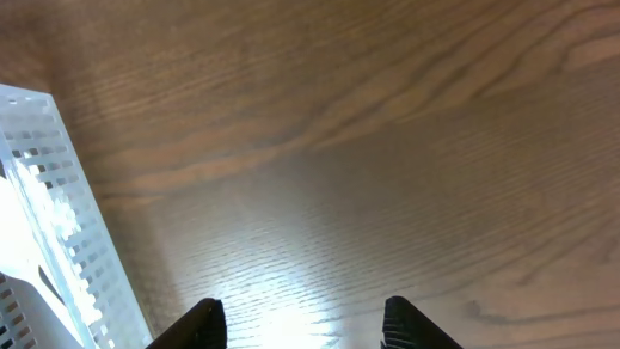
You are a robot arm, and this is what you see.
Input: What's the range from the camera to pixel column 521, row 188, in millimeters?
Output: about 347 millimeters
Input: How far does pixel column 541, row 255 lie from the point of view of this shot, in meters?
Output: about 0.357 meters
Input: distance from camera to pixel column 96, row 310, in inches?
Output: about 11.7 inches
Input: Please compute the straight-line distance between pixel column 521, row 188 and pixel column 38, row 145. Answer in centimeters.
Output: about 40.2 centimeters
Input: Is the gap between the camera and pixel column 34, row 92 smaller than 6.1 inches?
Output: no
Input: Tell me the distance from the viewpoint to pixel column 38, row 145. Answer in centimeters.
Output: about 29.1 centimeters
